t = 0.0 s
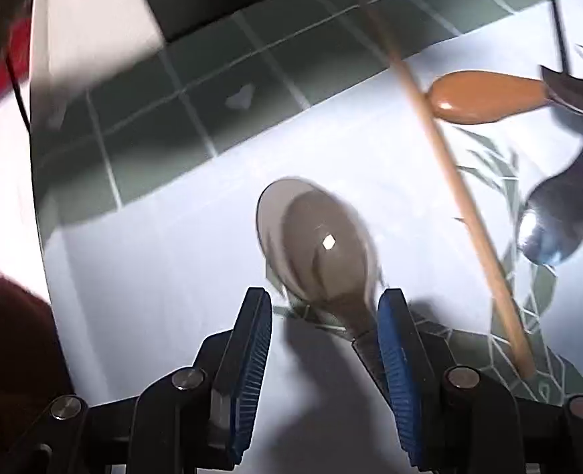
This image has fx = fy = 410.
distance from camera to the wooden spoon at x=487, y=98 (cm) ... 16
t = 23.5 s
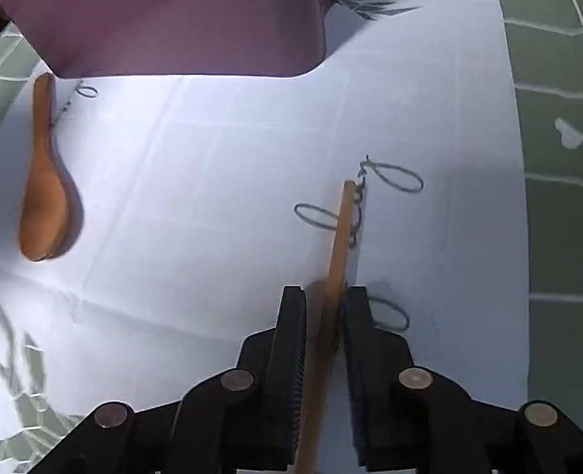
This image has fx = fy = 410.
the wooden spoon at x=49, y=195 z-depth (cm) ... 17
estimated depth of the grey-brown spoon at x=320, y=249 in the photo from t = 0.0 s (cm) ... 15
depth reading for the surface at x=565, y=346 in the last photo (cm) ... 11
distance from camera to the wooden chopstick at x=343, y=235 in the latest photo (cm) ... 14
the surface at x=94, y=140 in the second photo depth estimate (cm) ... 19
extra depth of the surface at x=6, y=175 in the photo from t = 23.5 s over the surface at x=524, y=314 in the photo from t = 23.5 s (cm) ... 7
